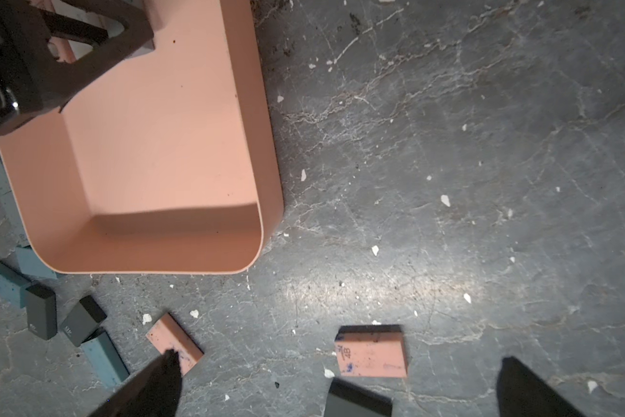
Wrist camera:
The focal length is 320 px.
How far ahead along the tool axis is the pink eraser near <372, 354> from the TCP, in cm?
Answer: 7.8 centimeters.
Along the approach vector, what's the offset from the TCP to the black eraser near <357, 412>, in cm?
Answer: 7.1 centimeters.
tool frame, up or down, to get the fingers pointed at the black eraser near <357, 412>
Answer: Down.
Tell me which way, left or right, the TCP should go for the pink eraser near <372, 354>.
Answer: Right.
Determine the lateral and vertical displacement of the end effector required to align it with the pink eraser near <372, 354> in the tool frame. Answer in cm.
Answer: Right 1.7 centimeters; down 9.4 centimeters.
